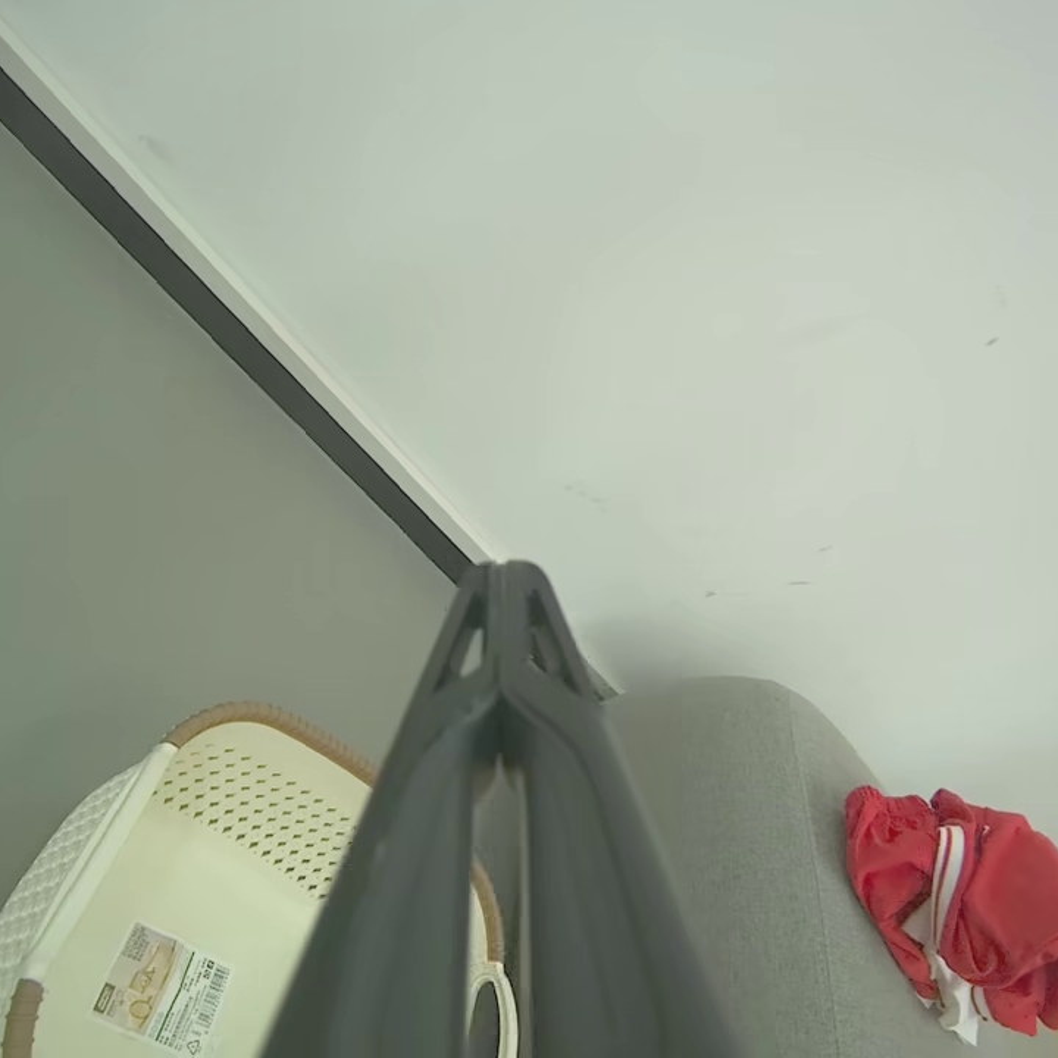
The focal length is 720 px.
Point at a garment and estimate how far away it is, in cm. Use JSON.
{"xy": [1026, 923], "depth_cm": 49.0}
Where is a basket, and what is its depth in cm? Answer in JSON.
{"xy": [150, 930], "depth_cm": 47.2}
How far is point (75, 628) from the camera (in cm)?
50.6
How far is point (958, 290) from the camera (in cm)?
57.2
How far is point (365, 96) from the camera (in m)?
0.548
